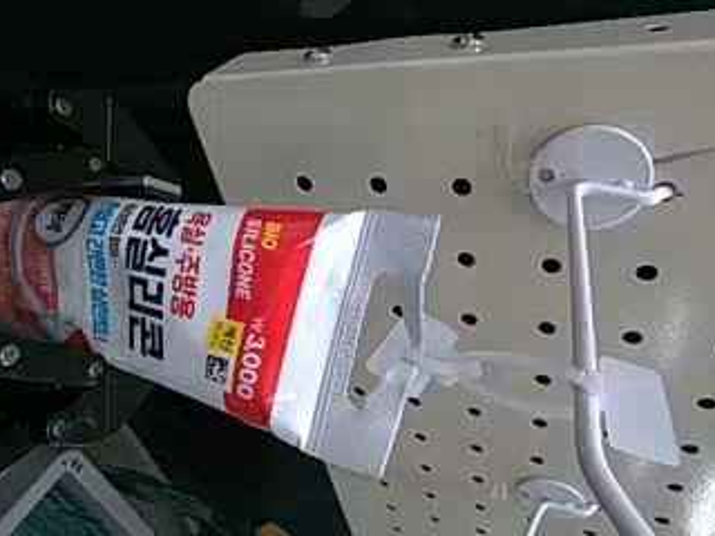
> the depth at the surface at [432, 481]?
about 27.3cm
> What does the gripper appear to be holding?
It appears to be holding the red-and-white silicone package.
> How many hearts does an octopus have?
Three hearts
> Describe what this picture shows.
A red-and-white package of silicone with Korean text is between dark mechanical parts, in front of a pale pegboard with white hooks.
> In terms of depth, which comes first from the camera: the white hook at [584, 291] or the surface at [579, 112]?
the white hook at [584, 291]
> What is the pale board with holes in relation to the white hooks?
The board is behind the white hooks, which are mounted on it.
> In terms of depth, which comes first from the camera: the surface at [242, 190] or the surface at [94, 503]?
the surface at [242, 190]
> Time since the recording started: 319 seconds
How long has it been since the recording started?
It has been 319 seconds since the recording started.
> How far is the red-and-white tube at [284, 324] from where the picture was taken?
about 9.7cm
